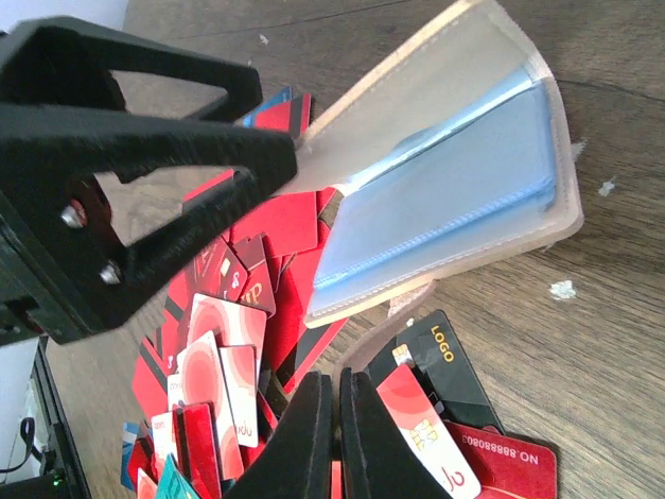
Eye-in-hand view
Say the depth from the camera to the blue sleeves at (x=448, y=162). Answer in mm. 131 millimetres.
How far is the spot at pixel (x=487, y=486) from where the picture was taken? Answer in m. 0.147 metres.
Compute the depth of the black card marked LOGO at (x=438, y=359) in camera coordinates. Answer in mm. 169 millimetres.
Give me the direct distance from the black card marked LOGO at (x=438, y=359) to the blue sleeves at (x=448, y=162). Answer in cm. 8.2 centimetres.
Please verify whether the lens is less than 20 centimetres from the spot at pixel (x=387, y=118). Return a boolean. True
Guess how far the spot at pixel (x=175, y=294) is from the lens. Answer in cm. 33.1 centimetres.
